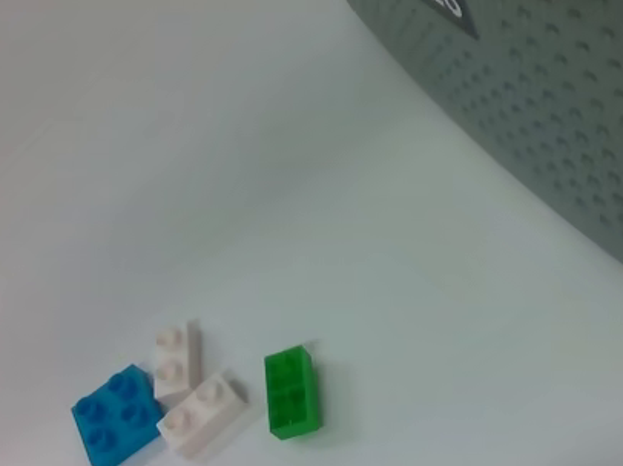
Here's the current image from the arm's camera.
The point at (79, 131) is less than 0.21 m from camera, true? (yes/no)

no

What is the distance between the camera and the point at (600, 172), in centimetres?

25.7

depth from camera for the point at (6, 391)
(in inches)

16.2

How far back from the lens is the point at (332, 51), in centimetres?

43.5

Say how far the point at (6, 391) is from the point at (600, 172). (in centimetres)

27.7

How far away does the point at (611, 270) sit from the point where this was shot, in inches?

12.3

